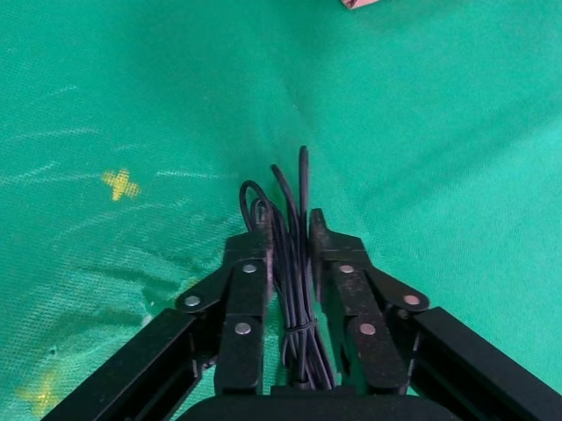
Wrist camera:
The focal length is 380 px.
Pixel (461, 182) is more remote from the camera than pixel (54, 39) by 5.6 centimetres.
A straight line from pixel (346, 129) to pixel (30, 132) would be 15.3 centimetres long.
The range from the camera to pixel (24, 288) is 14.9 centimetres.
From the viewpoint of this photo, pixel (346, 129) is 21.0 centimetres away.
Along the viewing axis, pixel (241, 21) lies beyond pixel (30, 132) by 4.2 centimetres.
